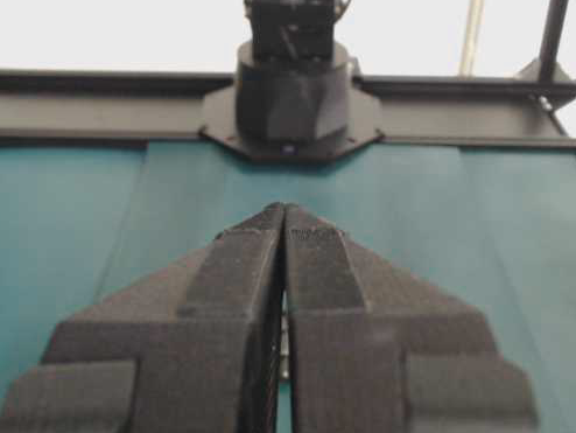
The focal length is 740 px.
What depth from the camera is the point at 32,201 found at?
2.201ft

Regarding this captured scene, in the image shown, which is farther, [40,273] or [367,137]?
[367,137]

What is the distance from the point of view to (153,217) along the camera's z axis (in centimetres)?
64.8

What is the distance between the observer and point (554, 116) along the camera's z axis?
2.665ft

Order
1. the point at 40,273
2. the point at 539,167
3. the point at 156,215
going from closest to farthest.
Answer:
1. the point at 40,273
2. the point at 156,215
3. the point at 539,167

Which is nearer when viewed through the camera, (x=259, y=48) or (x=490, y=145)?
(x=259, y=48)

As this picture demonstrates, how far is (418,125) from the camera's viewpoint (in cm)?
79.4

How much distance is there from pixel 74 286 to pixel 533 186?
0.430 metres

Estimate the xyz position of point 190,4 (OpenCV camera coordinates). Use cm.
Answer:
(-13.5, -29.5, 102.2)

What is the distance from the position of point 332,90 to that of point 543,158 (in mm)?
237

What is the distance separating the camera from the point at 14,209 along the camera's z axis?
0.659 meters

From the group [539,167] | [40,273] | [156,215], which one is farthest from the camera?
[539,167]

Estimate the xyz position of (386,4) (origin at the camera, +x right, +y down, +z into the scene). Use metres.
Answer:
(0.140, -0.303, 1.045)

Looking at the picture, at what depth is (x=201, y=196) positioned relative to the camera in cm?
67.8

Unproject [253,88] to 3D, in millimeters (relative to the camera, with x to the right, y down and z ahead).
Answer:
(-32, -119, 684)

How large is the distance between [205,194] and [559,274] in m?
0.314

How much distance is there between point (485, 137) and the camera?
76.6cm

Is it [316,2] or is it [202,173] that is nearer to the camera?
[316,2]

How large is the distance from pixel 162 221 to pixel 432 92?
38.7 cm

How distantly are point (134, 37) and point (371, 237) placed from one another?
0.581 metres

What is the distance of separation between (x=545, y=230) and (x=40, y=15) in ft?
2.491

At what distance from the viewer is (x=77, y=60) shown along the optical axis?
1.076 m

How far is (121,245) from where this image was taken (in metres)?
0.612
